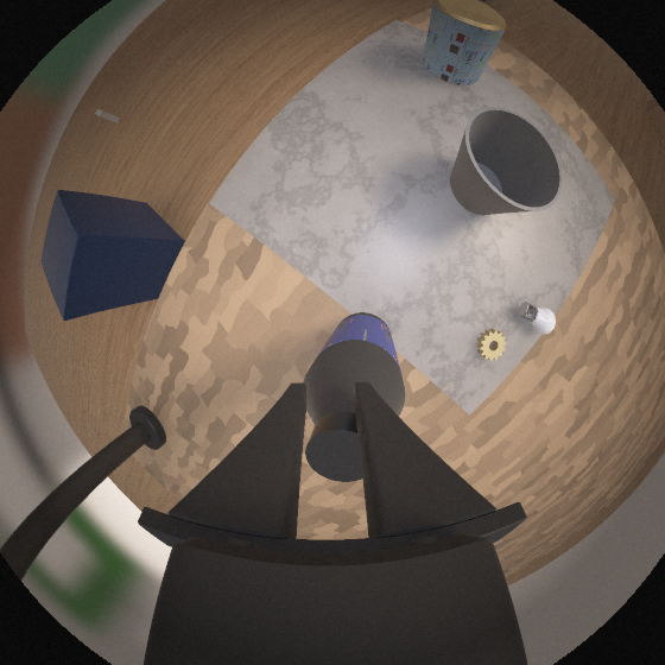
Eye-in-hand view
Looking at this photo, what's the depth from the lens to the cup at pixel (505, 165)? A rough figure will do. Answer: The camera is 6 inches from the cup at pixel (505, 165).
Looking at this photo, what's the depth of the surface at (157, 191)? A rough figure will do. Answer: The camera is 41 inches from the surface at (157, 191).
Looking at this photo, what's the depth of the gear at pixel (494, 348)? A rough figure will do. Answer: The camera is 9 inches from the gear at pixel (494, 348).
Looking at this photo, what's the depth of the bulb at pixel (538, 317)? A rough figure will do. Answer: The camera is 8 inches from the bulb at pixel (538, 317).
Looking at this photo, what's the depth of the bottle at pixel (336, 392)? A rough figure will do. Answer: The camera is 5 inches from the bottle at pixel (336, 392).
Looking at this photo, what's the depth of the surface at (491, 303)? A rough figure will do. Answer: The camera is 9 inches from the surface at (491, 303).
